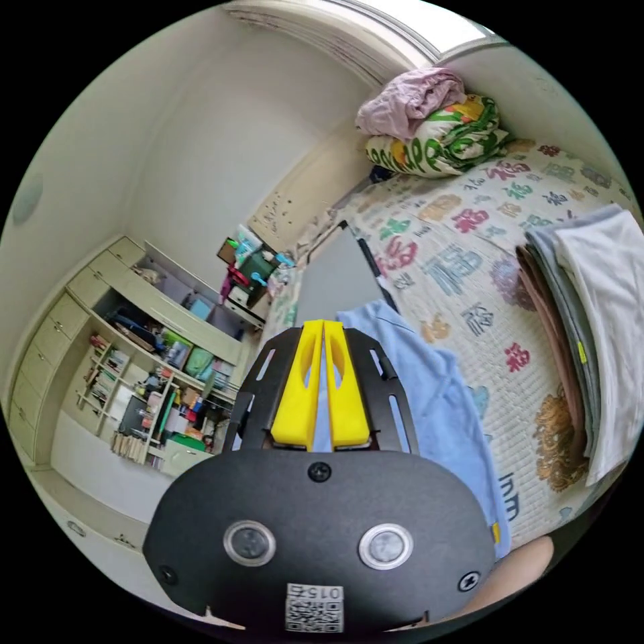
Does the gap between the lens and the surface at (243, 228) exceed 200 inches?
nope
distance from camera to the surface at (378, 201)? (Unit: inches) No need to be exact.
About 44 inches.
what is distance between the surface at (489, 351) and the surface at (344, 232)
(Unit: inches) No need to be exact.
Somewhere around 46 inches.
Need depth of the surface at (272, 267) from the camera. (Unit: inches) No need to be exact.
Estimated at 86 inches.
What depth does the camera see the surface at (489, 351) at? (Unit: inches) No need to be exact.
I'd estimate 11 inches.
